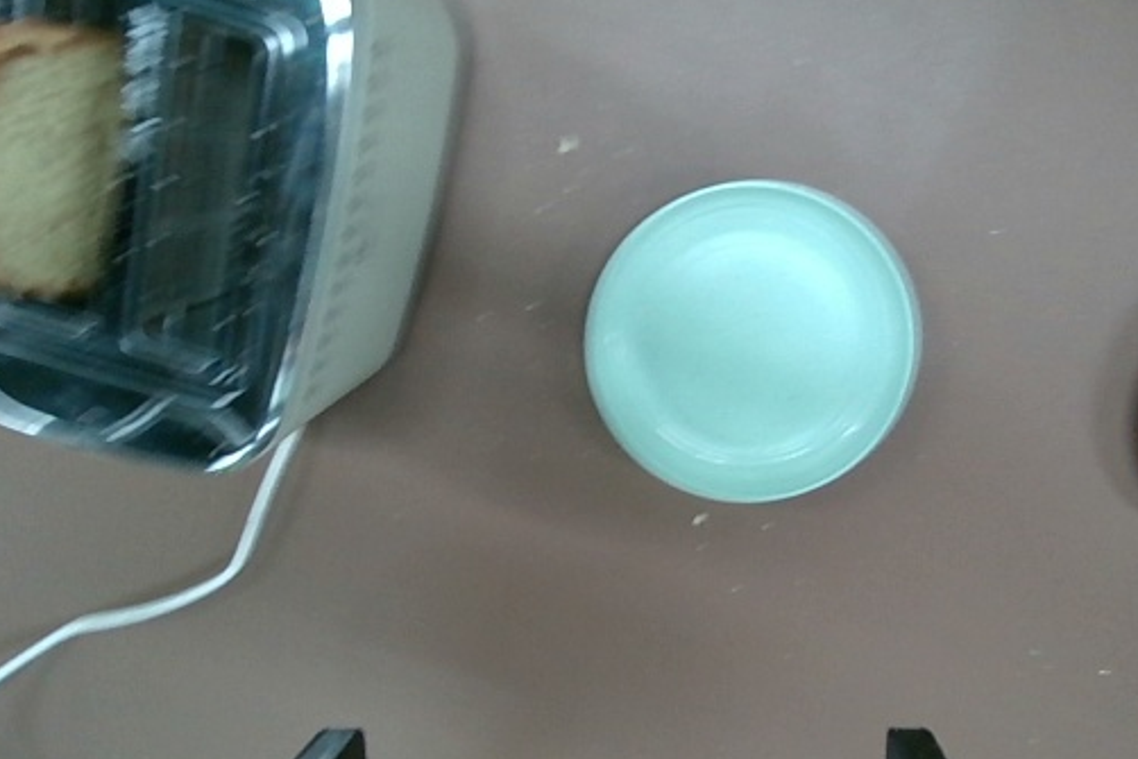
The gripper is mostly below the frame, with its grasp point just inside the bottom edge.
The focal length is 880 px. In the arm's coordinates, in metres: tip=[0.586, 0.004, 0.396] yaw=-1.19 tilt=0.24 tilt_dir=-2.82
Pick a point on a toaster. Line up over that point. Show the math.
Toaster: at (293, 60)
Going straight down, the gripper lands at: (677, 306)
Offset right in the image ≈ -0.144 m
Offset up in the image ≈ 0.136 m
Image right, in the arm's axes = (cos(yaw), sin(yaw)) = (cos(-1.19), sin(-1.19)) = (0.372, -0.928)
Image up, in the arm's axes = (-sin(yaw), cos(yaw)) = (0.928, 0.372)
Move = offset right × image right + offset up × image up = -0.144 × (0.372, -0.928) + 0.136 × (0.928, 0.372) = (0.073, 0.184) m
Goal = tip + move = (0.586, 0.004) + (0.073, 0.184) = (0.659, 0.188) m
Distance to move = √(0.073² + 0.184²) = 0.198 m
Lined up to begin with (within 0.02 m)? 0.198 ≥ 0.02, so no
